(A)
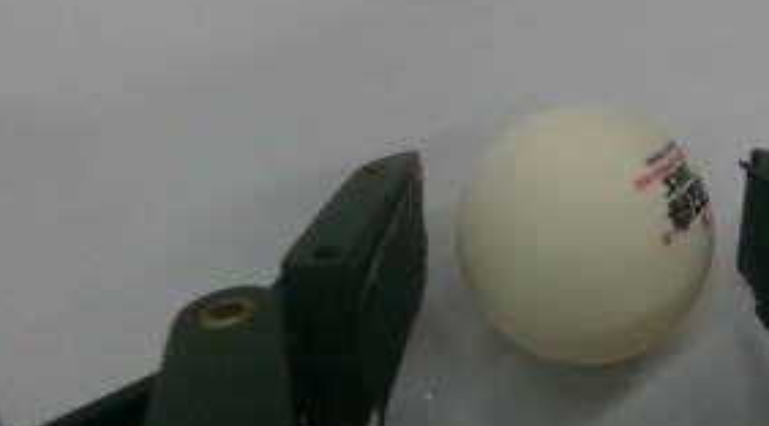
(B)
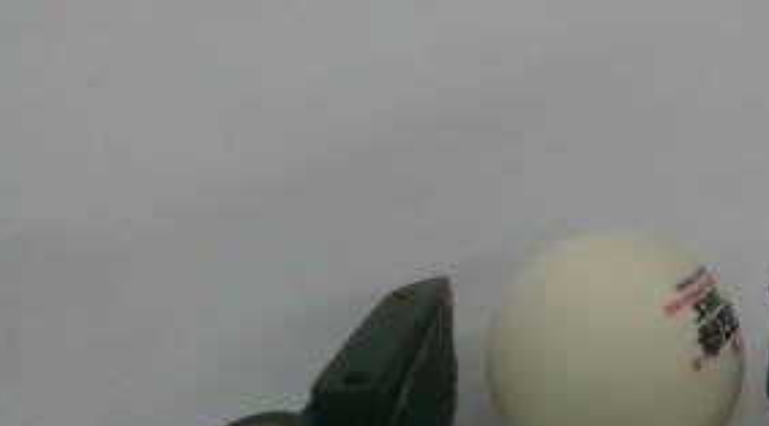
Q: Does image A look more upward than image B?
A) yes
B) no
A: B) no
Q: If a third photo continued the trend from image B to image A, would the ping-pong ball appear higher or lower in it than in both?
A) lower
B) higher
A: B) higher
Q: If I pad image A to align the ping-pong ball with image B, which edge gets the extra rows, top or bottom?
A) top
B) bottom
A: A) top
